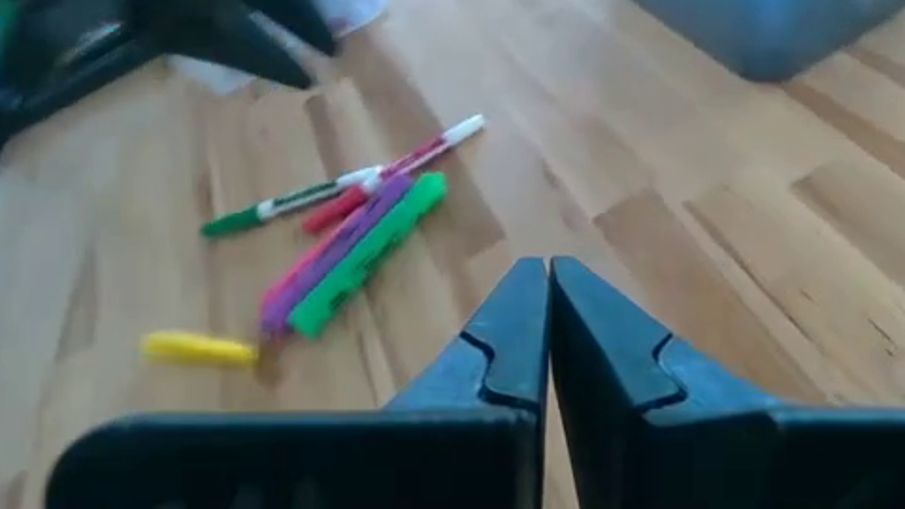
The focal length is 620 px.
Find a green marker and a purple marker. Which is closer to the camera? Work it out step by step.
Green marker: pixel (313, 313), depth ≈ 34.0 cm
Purple marker: pixel (396, 185), depth ≈ 38.2 cm
Compare the depths: 34.0 < 38.2
Closer to the camera: green marker
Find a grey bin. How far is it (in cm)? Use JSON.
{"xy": [770, 21], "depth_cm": 31.9}
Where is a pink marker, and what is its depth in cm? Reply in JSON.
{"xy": [447, 140], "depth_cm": 40.6}
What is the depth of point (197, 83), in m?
0.581
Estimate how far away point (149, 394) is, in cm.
35.9
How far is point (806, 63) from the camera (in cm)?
34.9
